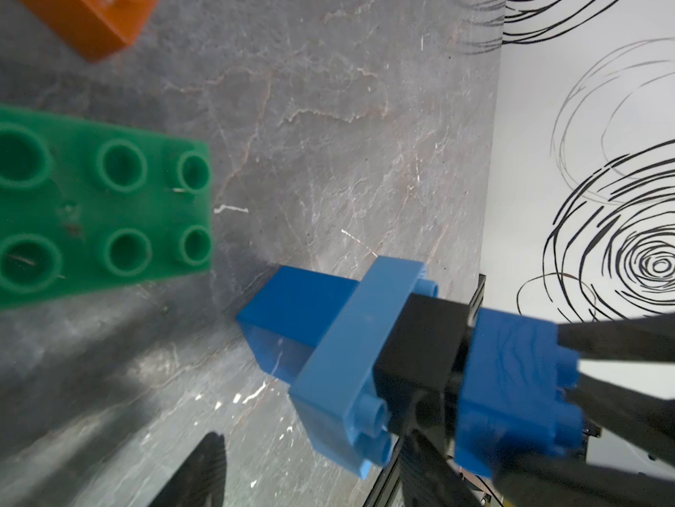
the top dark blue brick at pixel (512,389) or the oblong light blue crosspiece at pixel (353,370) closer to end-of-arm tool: The oblong light blue crosspiece.
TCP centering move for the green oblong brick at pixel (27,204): Left by 5 cm, up by 7 cm.
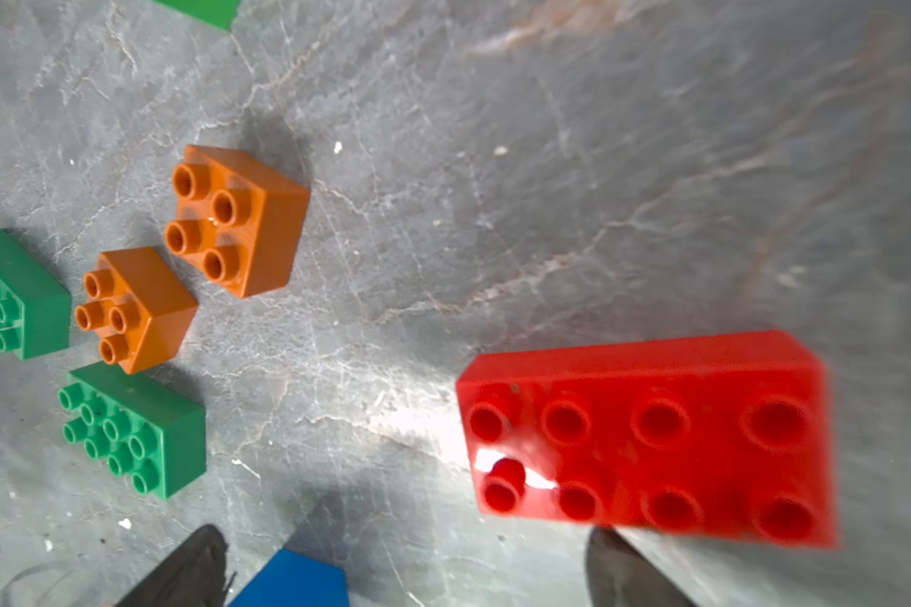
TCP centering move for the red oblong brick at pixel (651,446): Right by 5 cm, up by 3 cm.
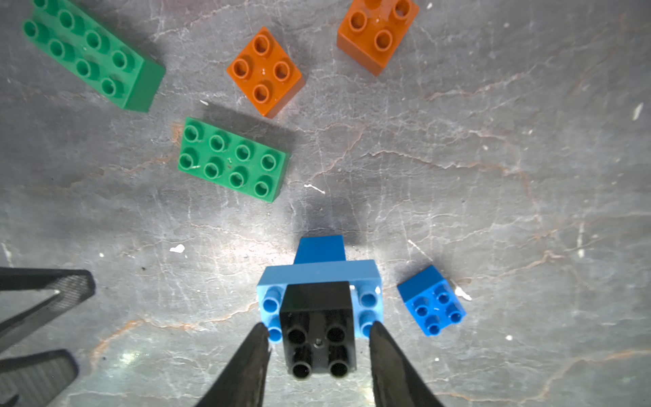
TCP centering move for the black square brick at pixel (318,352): Left by 0 cm, down by 1 cm.
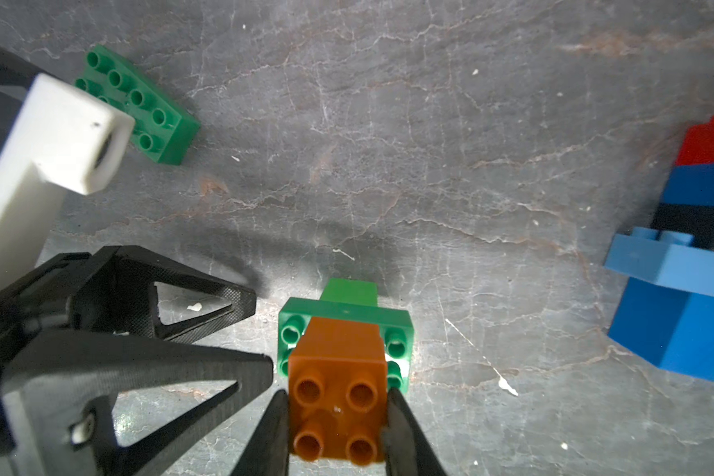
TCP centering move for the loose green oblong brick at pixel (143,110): Left by 12 cm, up by 8 cm.
